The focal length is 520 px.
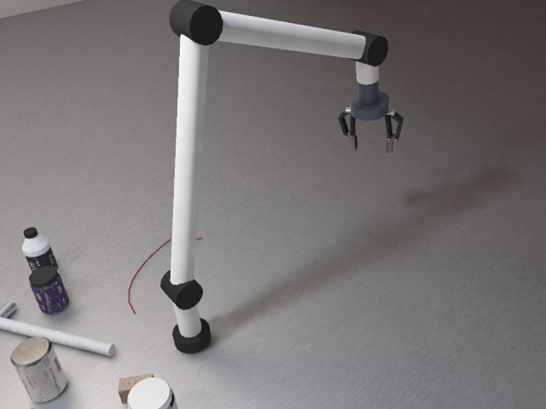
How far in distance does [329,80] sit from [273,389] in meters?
1.639

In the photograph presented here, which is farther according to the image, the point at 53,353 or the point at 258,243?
the point at 258,243

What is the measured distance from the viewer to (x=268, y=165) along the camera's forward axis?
5.688 feet

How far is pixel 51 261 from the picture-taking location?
4.278 ft

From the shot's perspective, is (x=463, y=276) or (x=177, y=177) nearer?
(x=177, y=177)

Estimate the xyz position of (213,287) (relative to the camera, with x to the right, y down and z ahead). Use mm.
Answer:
(-142, 199, 1256)

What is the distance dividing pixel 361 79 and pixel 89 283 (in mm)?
814

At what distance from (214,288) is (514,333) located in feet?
2.174

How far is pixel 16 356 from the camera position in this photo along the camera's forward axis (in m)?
0.972

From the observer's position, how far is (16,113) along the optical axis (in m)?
2.269

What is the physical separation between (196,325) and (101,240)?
511mm

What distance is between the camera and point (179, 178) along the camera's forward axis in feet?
3.004

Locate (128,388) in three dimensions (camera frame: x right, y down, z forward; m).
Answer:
(-0.271, 0.345, 0.983)

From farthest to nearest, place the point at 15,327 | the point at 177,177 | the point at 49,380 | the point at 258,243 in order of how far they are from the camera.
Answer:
the point at 258,243, the point at 15,327, the point at 49,380, the point at 177,177

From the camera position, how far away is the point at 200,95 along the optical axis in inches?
33.75

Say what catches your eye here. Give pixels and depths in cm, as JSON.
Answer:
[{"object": "bottle", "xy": [37, 250], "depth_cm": 126.4}, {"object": "can", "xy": [38, 369], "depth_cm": 96.8}, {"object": "jar", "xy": [49, 290], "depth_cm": 117.6}]

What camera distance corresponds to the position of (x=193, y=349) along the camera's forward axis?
3.543ft

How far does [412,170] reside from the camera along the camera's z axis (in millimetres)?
1643
